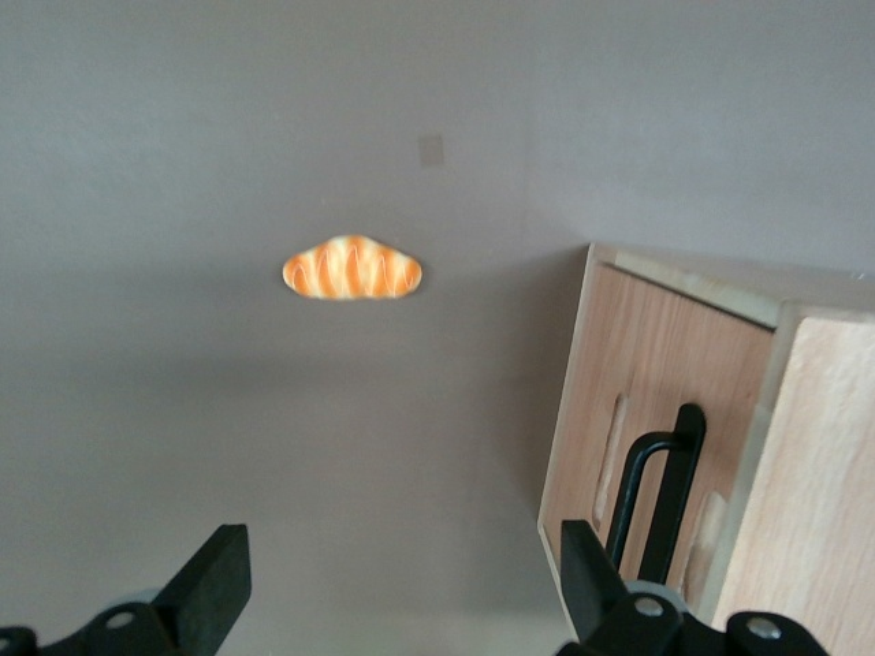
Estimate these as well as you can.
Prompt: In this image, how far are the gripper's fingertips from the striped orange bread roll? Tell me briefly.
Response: Estimated at 38 cm.

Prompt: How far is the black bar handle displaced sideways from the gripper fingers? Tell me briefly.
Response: Approximately 16 cm right.

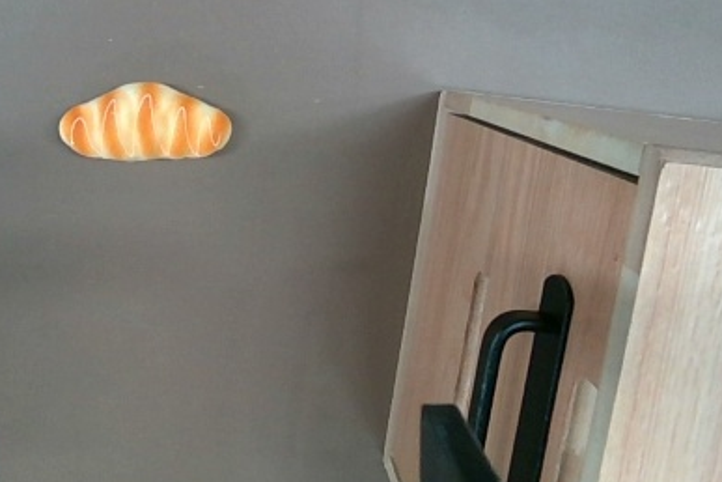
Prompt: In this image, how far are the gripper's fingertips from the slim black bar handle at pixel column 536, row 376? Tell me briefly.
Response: Estimated at 26 cm.

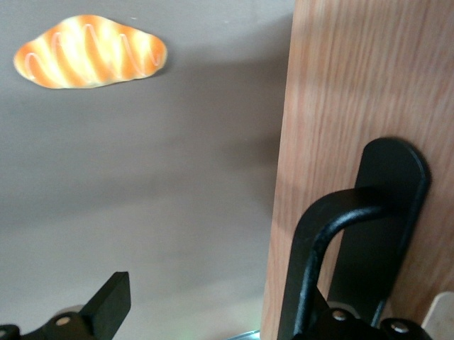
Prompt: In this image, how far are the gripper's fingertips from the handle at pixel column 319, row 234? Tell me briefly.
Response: Estimated at 8 cm.

